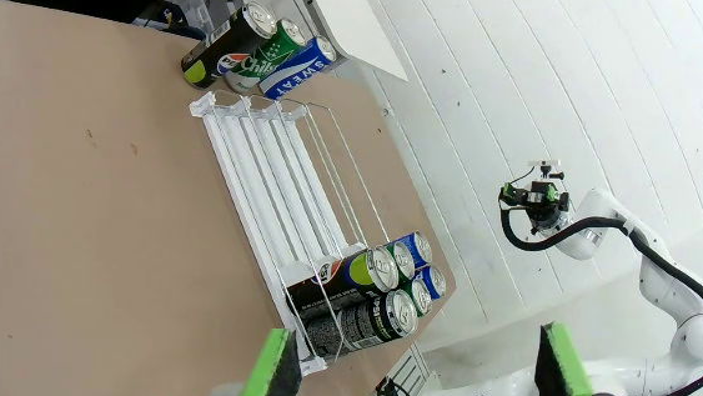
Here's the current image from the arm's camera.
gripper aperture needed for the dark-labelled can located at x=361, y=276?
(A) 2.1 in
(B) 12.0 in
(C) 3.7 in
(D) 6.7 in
(A) 2.1 in
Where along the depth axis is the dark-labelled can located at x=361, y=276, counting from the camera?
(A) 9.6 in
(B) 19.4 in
(B) 19.4 in
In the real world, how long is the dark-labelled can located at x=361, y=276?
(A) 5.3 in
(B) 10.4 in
(A) 5.3 in
